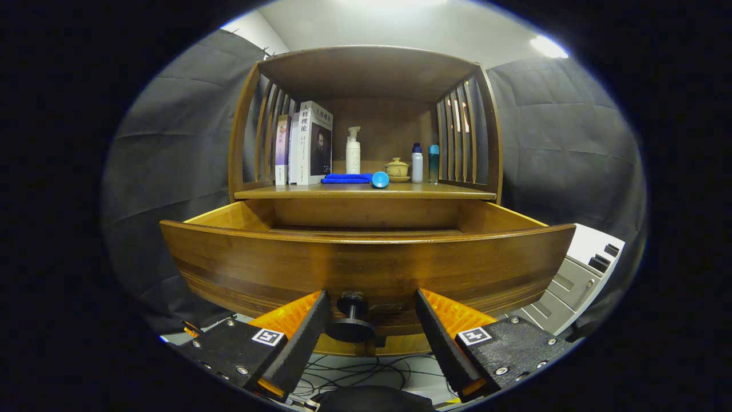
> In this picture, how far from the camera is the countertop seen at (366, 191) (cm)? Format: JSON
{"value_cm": 30.3}
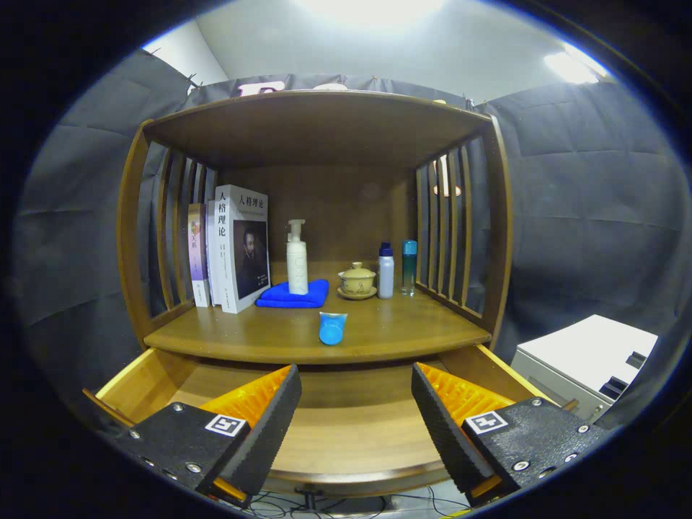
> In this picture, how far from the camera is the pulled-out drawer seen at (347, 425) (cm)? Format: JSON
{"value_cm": 24.1}
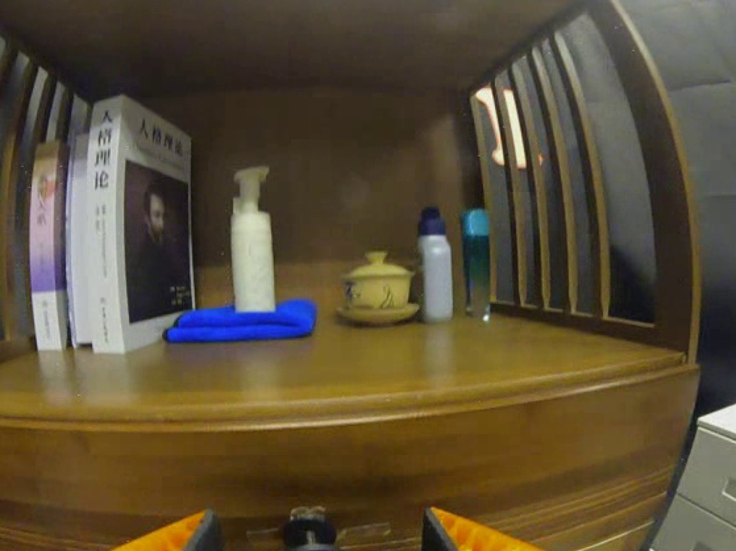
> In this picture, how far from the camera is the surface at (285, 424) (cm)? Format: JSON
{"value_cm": 17.7}
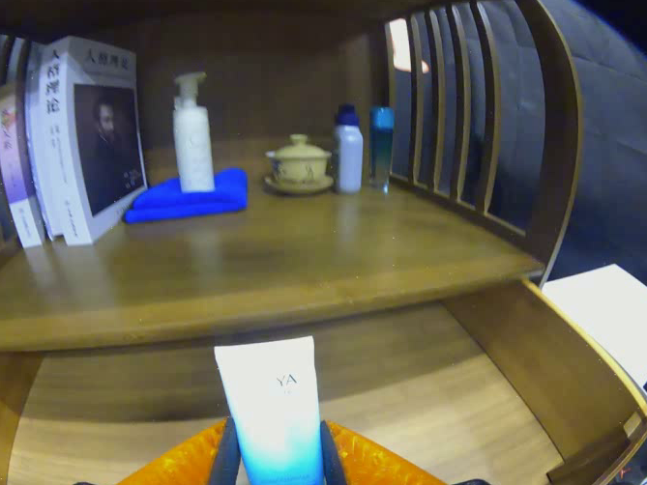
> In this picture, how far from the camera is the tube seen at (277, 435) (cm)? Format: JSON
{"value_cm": 10.4}
